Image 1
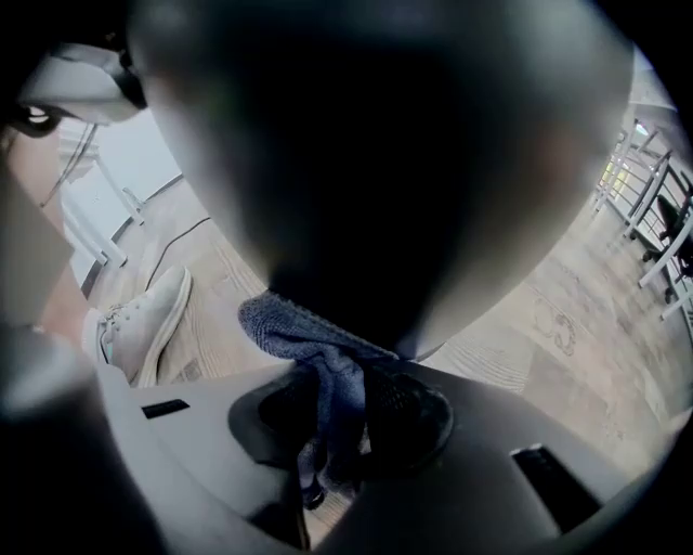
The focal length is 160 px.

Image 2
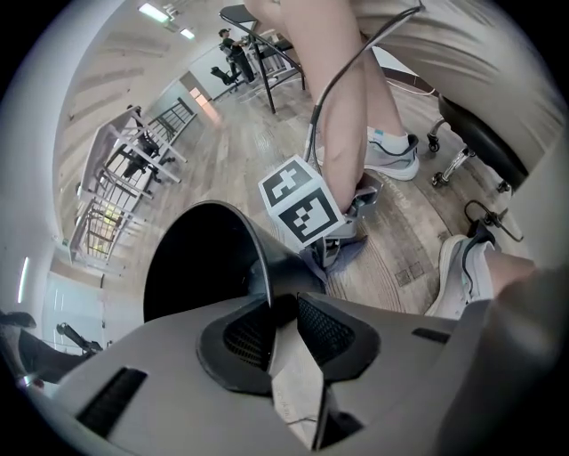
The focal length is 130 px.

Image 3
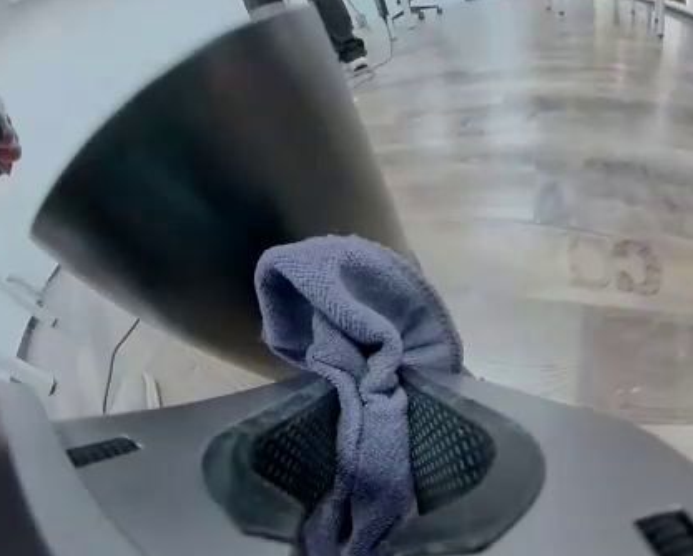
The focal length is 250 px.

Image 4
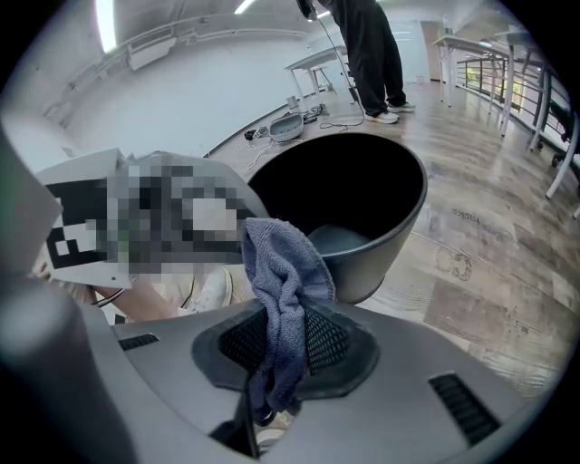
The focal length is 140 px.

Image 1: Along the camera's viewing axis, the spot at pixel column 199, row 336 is 19cm out.
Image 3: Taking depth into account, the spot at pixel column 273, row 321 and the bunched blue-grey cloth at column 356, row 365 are 4cm apart.
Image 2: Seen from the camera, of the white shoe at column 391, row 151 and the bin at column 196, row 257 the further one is the white shoe.
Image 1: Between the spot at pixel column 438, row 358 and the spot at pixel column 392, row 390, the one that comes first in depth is the spot at pixel column 392, row 390.
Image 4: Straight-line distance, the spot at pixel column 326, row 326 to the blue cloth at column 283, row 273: 5cm.
